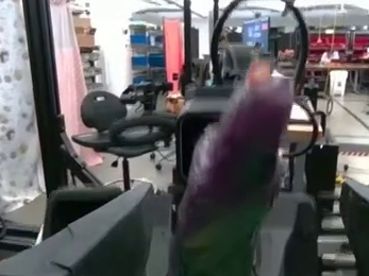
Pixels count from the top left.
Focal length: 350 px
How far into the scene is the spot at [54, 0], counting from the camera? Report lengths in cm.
345.2 centimetres
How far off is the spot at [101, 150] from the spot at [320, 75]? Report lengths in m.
4.285 metres
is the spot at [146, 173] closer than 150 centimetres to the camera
Nope
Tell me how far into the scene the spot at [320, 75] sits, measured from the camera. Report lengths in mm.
5506 millimetres
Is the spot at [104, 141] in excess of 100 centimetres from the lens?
Yep
